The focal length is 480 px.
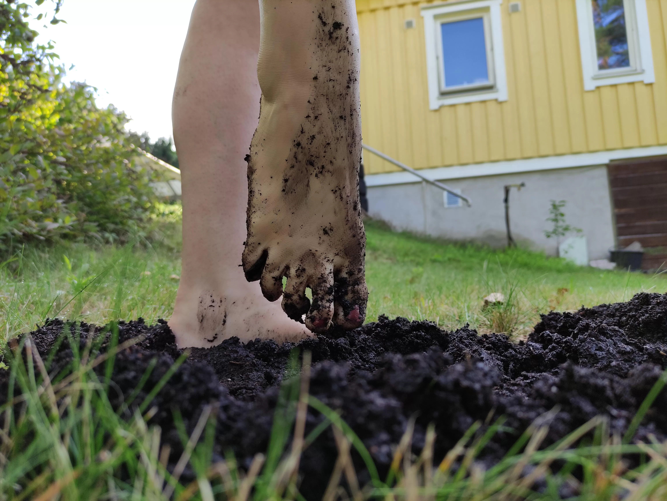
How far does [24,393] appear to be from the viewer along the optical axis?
0.59 metres

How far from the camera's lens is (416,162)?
6.55 meters

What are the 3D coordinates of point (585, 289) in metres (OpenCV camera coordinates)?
(1.38, 0.21, 2.64)

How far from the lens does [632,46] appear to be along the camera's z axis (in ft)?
20.0

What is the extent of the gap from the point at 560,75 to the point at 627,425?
6599 millimetres

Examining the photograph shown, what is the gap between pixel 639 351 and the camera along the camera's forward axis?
3.15 ft

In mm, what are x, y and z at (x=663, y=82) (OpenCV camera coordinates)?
(4083, -2070, 5953)

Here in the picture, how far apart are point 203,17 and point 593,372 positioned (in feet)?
4.53

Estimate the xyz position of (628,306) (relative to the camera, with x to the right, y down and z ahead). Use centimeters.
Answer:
(80, 15, 130)

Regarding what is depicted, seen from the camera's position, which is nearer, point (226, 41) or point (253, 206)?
point (253, 206)

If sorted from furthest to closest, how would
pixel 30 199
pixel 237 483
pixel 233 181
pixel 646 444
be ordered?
pixel 30 199, pixel 233 181, pixel 646 444, pixel 237 483

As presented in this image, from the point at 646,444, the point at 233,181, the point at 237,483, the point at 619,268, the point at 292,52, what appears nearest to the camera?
the point at 237,483

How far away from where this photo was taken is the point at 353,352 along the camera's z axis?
1161 millimetres

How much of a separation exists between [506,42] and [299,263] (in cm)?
640

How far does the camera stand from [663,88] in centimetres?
595

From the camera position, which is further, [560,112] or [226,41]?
[560,112]

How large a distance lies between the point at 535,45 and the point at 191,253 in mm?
6303

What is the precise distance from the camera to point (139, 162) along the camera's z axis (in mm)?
4102

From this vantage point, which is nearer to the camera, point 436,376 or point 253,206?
point 436,376

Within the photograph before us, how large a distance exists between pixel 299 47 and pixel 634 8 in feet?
23.0

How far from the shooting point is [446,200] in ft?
21.5

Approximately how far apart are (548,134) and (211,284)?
5963 millimetres

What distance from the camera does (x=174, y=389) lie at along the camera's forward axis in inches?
24.5
